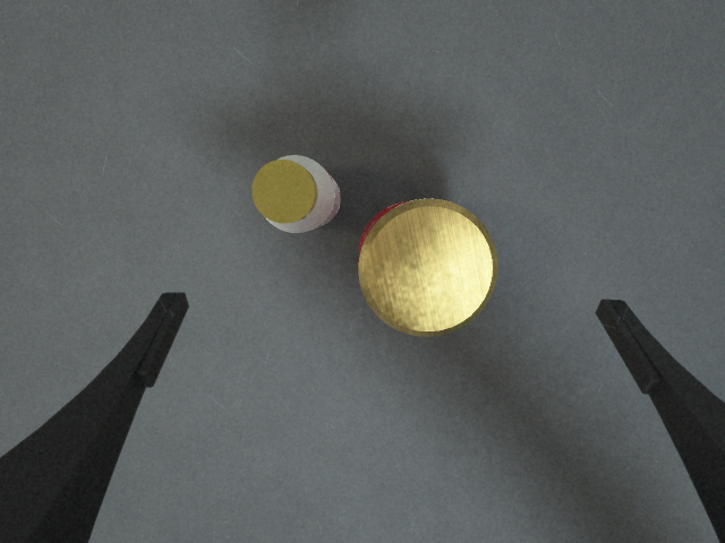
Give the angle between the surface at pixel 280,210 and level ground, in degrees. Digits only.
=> 0
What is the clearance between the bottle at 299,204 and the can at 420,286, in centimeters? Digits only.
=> 2.4
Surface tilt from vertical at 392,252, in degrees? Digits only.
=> 90
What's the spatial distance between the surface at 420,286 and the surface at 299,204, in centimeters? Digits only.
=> 7.6
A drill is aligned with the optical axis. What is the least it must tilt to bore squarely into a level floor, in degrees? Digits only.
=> 8
